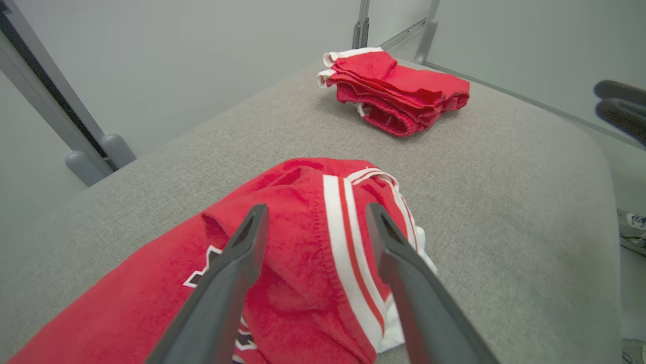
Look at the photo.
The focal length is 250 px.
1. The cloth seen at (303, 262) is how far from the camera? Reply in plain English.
Maybe 10.9 cm.
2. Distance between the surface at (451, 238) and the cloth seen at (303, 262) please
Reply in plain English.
Somewhere around 15.5 cm.
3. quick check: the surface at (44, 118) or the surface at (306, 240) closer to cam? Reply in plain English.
The surface at (306, 240) is closer.
